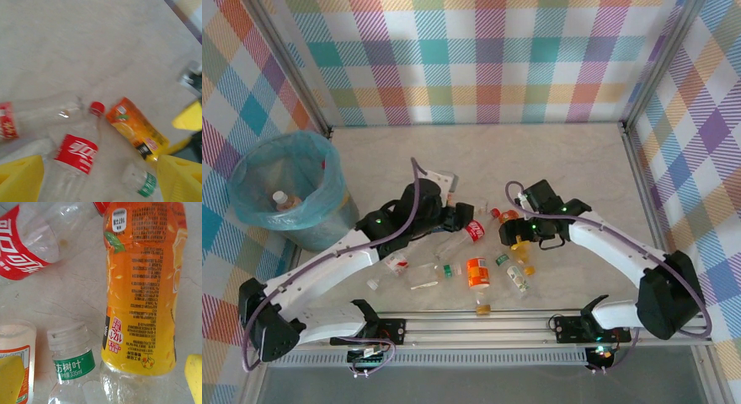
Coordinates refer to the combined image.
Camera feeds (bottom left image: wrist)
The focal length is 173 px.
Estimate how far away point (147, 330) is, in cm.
11.9
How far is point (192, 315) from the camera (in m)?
0.16
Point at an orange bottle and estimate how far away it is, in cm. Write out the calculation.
Position in the image: (142, 280)
Edge pixels: (107, 297), (176, 298)
Apparent size = sqrt((176 - 107)^2 + (298 - 297)^2) = 69 px
True size ≈ 5.0 cm
Depth = focal length * true size / apparent size = 173 * 5.0 / 69 = 12.5 cm
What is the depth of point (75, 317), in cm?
20.1
